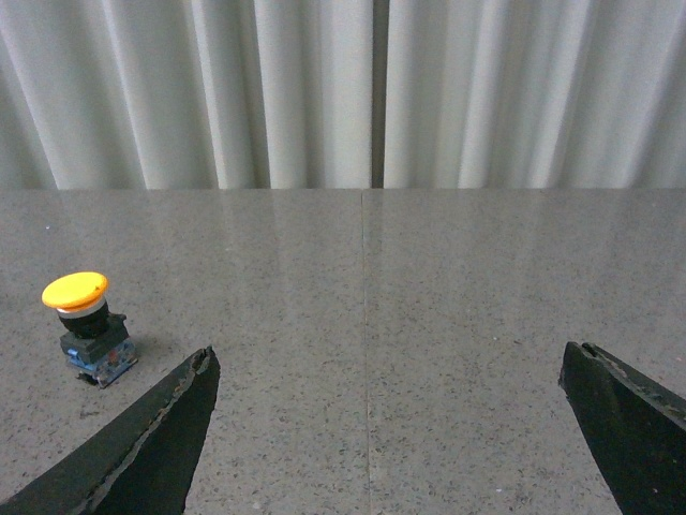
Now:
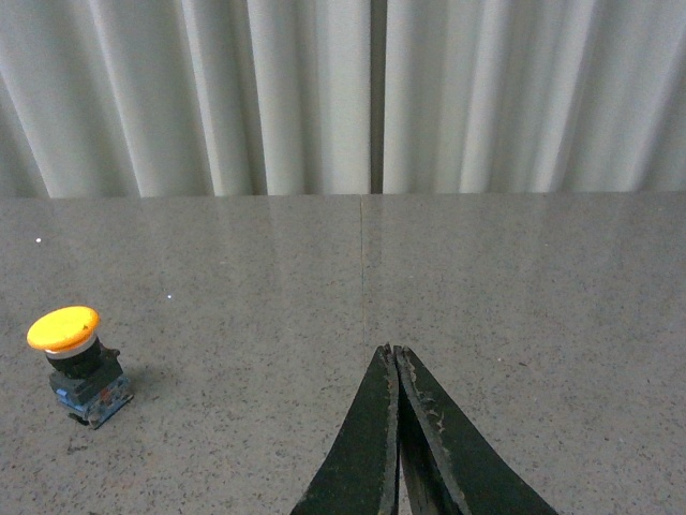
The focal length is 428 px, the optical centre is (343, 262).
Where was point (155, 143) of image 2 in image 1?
[162, 137]
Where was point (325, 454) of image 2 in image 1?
[327, 420]
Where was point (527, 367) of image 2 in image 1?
[522, 345]
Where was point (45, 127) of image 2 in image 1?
[55, 120]
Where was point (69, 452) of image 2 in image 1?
[81, 416]
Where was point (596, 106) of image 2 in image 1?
[591, 105]
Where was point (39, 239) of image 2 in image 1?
[48, 227]
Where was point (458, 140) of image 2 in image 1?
[457, 136]
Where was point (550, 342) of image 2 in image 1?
[544, 323]
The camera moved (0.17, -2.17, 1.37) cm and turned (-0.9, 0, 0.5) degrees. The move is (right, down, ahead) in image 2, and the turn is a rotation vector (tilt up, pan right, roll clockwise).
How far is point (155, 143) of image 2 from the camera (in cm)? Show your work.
In image 1: (162, 137)
Lens distortion: small
Corrected for the turn = (162, 137) rotated by (0.9, 0, -0.5) degrees = (160, 131)
Disparity in y = 131 - 143 = -12 px
Pixels from centre = 131 - 262 = -131 px
Depth = (focal length × move down - pixels from centre × move ahead) / disparity = (428 × (-2.17) - (-131) × 1.37) / (-12) = (-928.76 - (-179.47)) / (-12) = -749.29 / (-12) = 62.4 cm
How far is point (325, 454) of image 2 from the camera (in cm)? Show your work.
In image 1: (327, 420)
Lens distortion: small
Corrected for the turn = (327, 420) rotated by (0.9, 0, -0.5) degrees = (328, 413)
Disparity in y = 413 - 454 = -41 px
Pixels from centre = 413 - 262 = 151 px
Depth = (focal length × move down - pixels from centre × move ahead) / disparity = (428 × (-2.17) - 151 × 1.37) / (-41) = (-928.76 - 206.87) / (-41) = -1135.63 / (-41) = 27.7 cm
